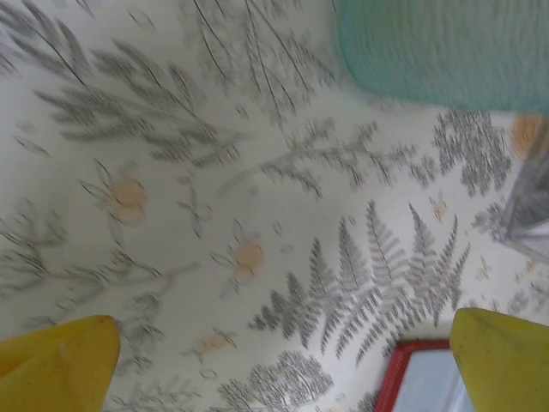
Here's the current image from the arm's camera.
As for point (261, 166) and point (389, 378), the farther away is point (389, 378).
How much farther point (102, 219) is than point (497, 367) from the camera: 4.9 cm.
Between point (122, 221) and point (411, 320), the object deeper in the scene is point (411, 320).
Measured in 3D, the distance from point (411, 320) to point (261, 166) is 14.8 cm.
In camera coordinates, point (141, 97) has a depth of 12.0 cm.
Measured in 3D, the distance from point (141, 97) to point (102, 219) is 4.7 cm.
